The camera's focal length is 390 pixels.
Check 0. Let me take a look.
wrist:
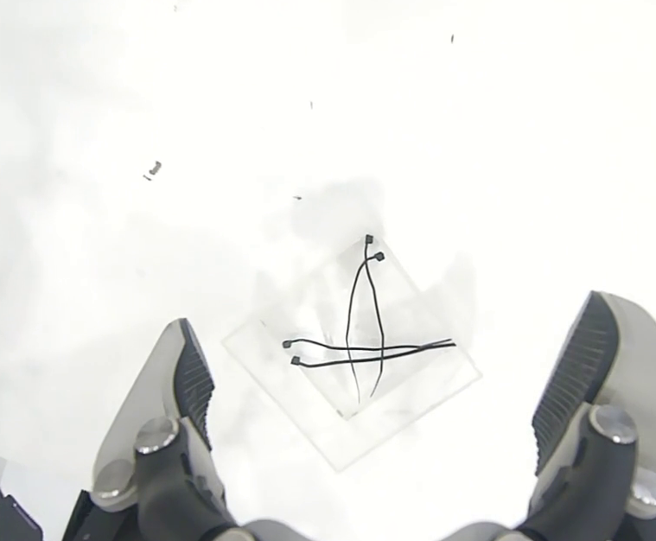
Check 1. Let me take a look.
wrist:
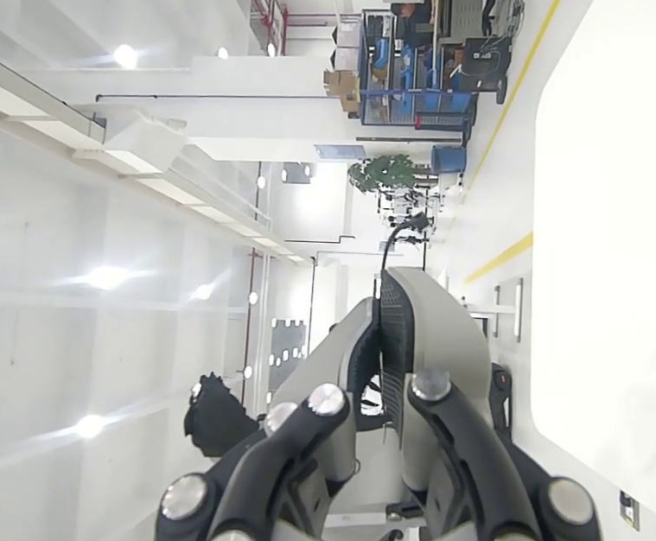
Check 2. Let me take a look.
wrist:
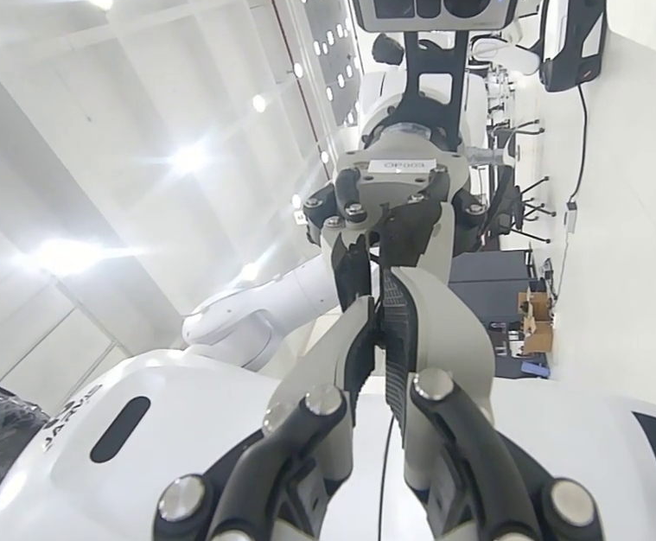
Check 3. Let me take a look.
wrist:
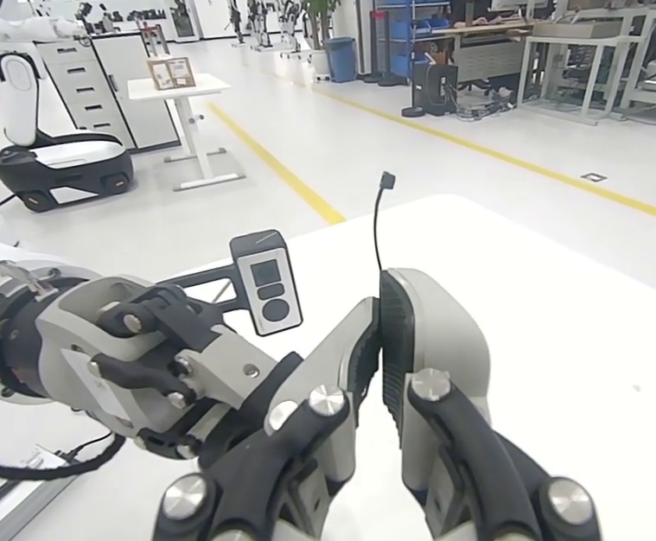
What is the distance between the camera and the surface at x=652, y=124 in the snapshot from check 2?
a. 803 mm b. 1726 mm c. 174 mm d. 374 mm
b.
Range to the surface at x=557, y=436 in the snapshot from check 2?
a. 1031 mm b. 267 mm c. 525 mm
b.
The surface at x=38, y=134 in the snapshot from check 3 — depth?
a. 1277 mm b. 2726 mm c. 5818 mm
b.
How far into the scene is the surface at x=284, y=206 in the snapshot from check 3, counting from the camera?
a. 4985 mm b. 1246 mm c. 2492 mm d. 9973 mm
c.
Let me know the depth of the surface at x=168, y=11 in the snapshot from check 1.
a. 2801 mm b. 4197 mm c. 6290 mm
c.
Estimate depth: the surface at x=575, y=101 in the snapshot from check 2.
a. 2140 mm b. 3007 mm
b.
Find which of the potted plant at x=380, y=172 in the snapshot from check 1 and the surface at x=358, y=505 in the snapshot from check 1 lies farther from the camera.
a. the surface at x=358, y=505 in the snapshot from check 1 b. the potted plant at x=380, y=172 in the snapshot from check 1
b.
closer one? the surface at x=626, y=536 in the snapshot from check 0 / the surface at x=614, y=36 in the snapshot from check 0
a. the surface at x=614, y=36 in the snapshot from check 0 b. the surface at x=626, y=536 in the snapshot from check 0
b.
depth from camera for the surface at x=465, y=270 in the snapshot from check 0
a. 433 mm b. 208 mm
b.
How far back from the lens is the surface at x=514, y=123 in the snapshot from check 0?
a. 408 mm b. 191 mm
b.
